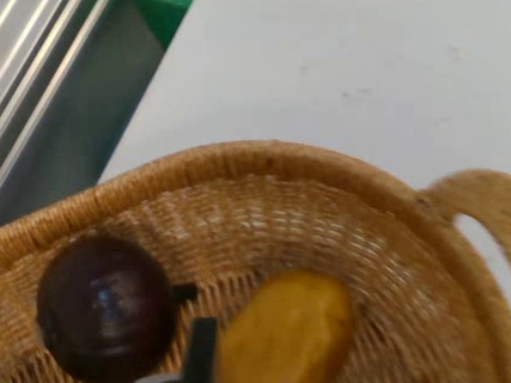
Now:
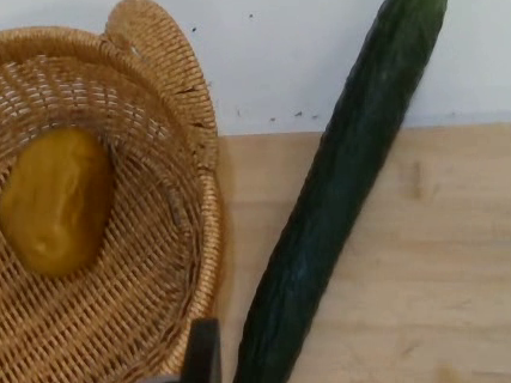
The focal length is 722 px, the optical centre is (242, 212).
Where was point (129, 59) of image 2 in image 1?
[452, 234]
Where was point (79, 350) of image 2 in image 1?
out of view
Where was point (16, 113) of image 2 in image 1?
[249, 223]
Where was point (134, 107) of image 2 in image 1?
[401, 268]
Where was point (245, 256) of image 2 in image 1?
out of view
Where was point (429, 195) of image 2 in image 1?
out of view
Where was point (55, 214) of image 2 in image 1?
out of view
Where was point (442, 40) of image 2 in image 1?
out of view
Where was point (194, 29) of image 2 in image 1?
hidden
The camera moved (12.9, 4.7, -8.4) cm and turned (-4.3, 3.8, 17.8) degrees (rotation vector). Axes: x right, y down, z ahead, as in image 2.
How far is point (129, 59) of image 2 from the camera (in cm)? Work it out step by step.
Match in image 1: (452, 234)
Lens distortion: small
Without the rotation = (452, 234) rotated by (4.3, -3.8, -17.8) degrees = (391, 124)
Disparity in x = 391 − 129 = 262 px
Pixels from centre = 391 − 242 = 149 px
Depth = (focal length × move right − pixels from centre × move ahead) ÷ disparity = (722 × 12.9 − 149 × (-8.4)) ÷ 262 = (9313.8 − (-1251.6)) ÷ 262 = 10565.4 ÷ 262 = 40.3 cm
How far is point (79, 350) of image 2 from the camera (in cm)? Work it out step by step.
Match in image 1: out of view, so can't triangulate
Depth ≈ 45.7 cm
